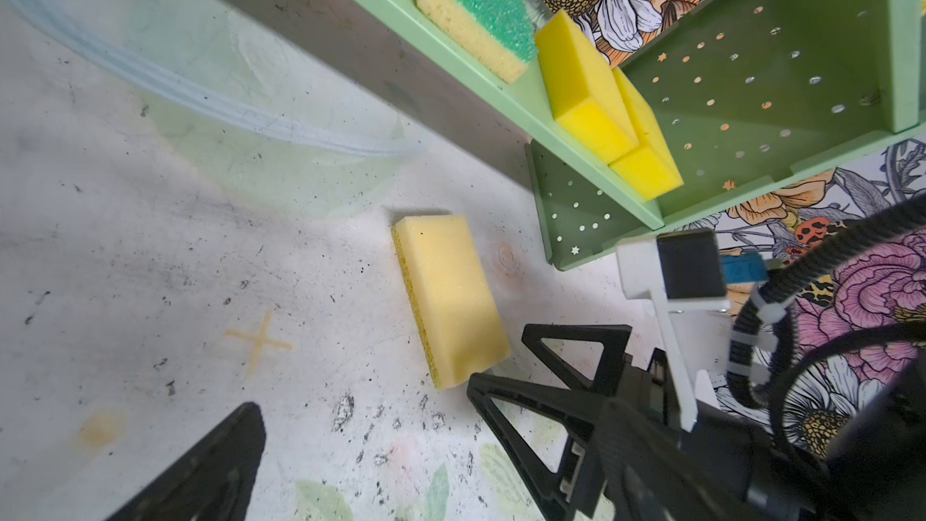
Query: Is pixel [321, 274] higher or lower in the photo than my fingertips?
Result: In the photo, pixel [321, 274] appears higher than the fingertips.
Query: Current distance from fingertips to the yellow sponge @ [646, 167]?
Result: The distance from the fingertips to the yellow sponge @ [646, 167] is 25.9 centimeters.
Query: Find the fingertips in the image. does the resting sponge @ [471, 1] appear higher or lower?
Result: In the image, the resting sponge @ [471, 1] appears higher than the fingertips.
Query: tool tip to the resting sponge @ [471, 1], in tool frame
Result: In the tool frame, the resting sponge @ [471, 1] is offset from the fingertips by 2.0 centimeters to the right, 10.3 centimeters up and 12.6 centimeters forward.
